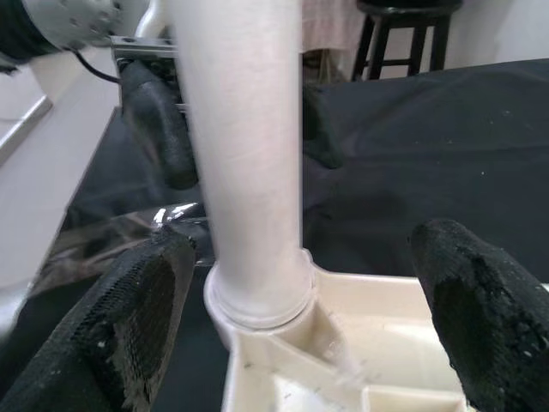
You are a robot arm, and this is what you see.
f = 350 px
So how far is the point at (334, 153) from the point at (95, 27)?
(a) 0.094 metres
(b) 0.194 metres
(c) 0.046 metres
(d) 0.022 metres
(b)
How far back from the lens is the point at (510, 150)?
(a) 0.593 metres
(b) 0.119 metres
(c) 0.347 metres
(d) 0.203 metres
(c)
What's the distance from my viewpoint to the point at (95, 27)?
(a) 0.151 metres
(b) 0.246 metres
(b)
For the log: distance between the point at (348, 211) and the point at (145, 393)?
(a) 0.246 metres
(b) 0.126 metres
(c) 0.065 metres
(a)
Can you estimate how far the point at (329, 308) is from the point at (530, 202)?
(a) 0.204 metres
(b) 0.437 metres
(a)
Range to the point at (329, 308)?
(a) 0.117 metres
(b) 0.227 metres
(b)
